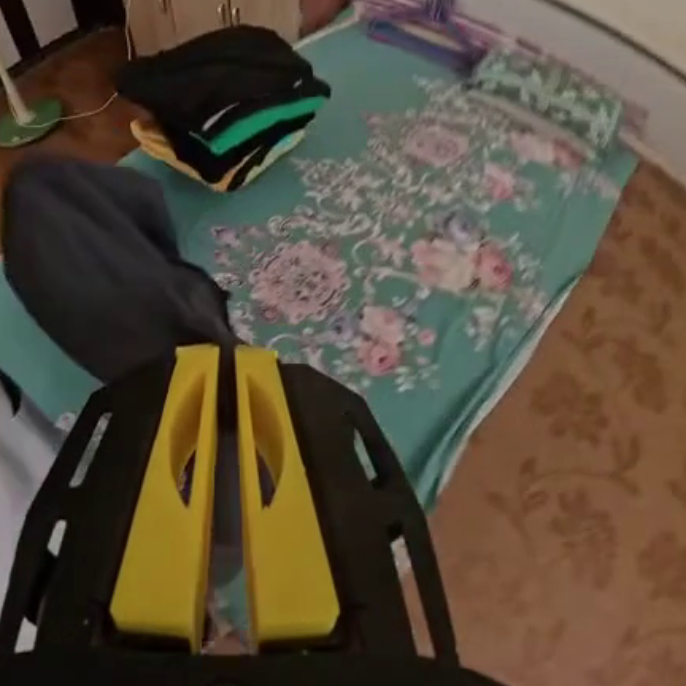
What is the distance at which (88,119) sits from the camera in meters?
2.186

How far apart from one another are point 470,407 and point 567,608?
479 millimetres

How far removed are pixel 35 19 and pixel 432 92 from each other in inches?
116.33

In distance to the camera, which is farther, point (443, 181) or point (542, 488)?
point (443, 181)

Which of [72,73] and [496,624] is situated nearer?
[496,624]

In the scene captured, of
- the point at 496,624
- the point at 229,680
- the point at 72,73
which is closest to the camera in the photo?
the point at 229,680

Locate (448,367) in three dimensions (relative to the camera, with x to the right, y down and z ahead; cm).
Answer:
(23.9, 5.3, 101.4)

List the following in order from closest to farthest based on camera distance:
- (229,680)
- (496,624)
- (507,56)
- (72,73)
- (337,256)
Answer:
(229,680), (496,624), (337,256), (507,56), (72,73)

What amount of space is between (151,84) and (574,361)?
1.190 m

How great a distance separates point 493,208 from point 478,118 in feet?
1.632

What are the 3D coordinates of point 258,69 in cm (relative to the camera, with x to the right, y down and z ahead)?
(-16.4, -64.0, 92.6)

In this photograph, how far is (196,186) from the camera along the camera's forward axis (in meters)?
1.181

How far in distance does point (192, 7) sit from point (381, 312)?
77.65 inches

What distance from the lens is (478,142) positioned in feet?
4.819

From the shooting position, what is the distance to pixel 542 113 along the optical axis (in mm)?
1556

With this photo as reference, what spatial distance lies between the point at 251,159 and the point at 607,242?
111.7 centimetres

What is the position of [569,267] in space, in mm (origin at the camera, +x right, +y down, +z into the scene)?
(660, -212, 1237)

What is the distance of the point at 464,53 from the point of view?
5.725 feet

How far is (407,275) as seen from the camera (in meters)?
1.120

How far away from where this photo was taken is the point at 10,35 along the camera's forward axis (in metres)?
2.139

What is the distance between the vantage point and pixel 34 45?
2.366 m

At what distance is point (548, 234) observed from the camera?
1291 mm

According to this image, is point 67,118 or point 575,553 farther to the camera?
point 67,118
